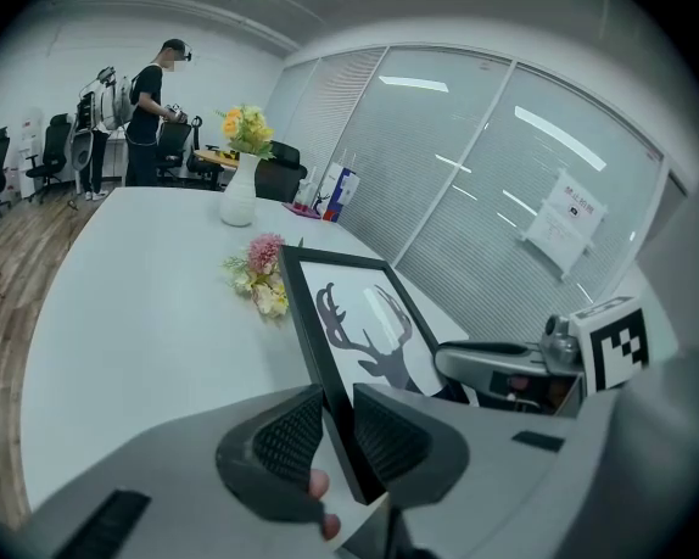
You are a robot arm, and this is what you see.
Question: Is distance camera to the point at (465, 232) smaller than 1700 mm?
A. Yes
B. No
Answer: A.

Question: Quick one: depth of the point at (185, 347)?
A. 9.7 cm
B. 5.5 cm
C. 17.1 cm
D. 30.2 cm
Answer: C.

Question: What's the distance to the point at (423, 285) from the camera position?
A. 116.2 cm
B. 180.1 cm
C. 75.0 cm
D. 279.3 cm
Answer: A.

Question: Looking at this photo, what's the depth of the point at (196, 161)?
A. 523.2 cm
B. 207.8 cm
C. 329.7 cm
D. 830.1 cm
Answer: B.

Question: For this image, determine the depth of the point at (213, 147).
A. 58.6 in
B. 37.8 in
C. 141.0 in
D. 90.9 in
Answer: D.

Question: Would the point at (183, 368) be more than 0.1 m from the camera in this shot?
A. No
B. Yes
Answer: B.

